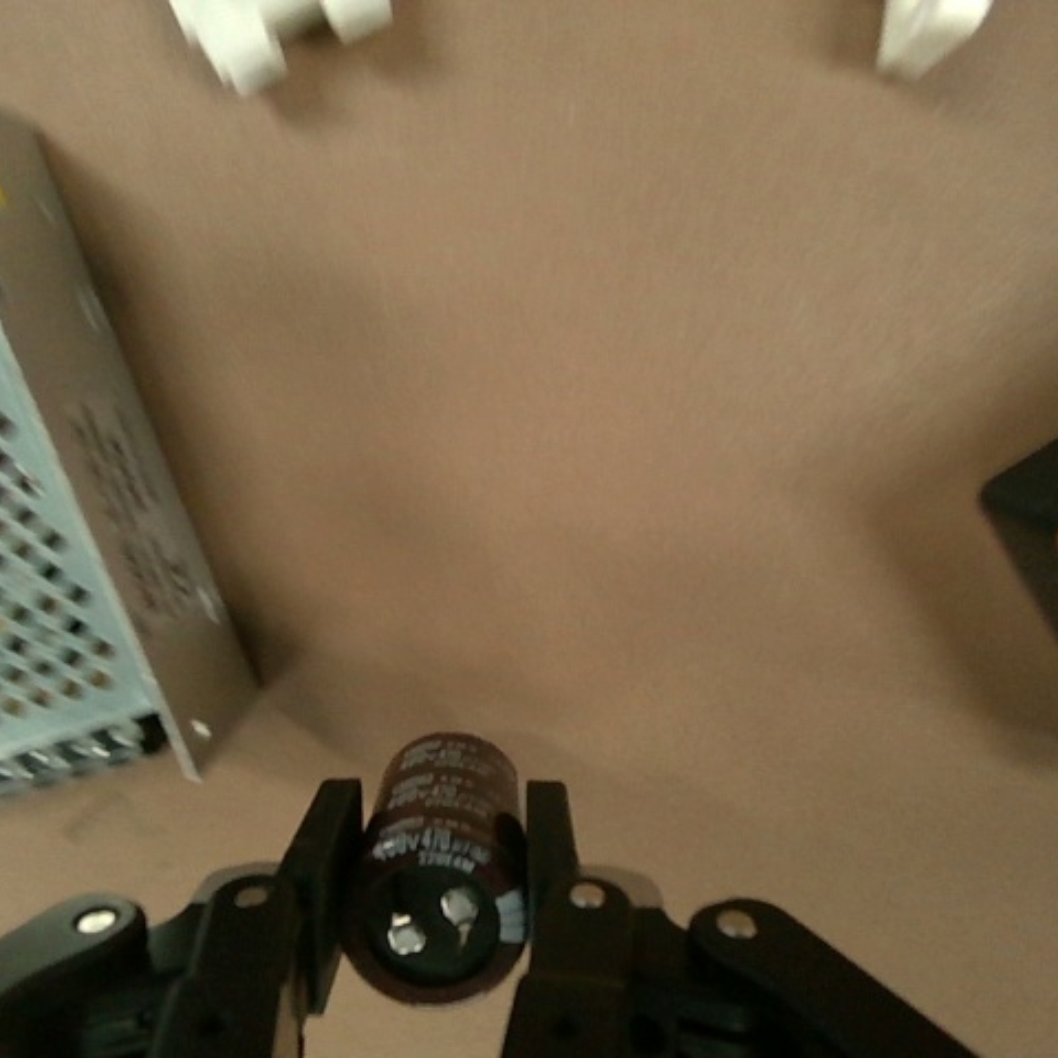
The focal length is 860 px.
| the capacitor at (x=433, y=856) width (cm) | 2.5 |
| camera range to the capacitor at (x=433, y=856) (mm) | 126 |
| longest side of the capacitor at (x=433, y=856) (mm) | 43 |
